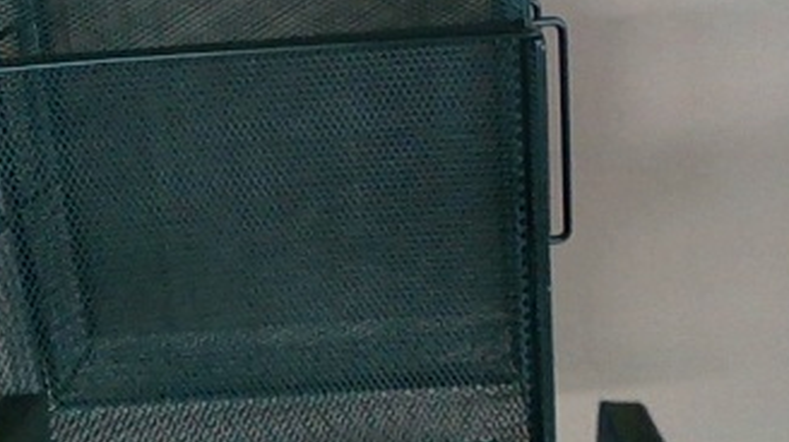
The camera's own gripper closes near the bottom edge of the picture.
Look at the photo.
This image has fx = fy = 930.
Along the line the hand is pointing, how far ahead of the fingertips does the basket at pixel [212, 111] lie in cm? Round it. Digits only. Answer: 33
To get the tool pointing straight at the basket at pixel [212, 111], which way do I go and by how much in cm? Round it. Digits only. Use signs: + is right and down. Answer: [-8, -1]
